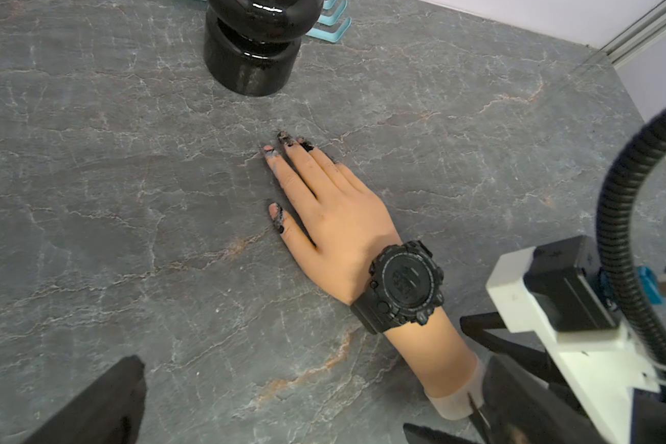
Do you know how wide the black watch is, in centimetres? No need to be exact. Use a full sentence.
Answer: The real width of the black watch is roughly 7 centimeters.
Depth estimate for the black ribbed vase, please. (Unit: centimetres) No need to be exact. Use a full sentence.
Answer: The estimated depth of the black ribbed vase from the camera is 27 centimeters.
